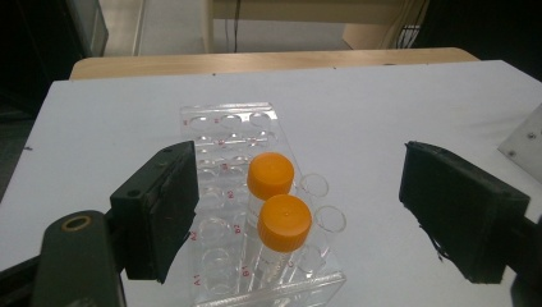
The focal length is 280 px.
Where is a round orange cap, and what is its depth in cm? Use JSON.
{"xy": [285, 220], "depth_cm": 10.8}
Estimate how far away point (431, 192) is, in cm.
8.5
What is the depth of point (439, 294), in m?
0.216
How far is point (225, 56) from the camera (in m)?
0.485
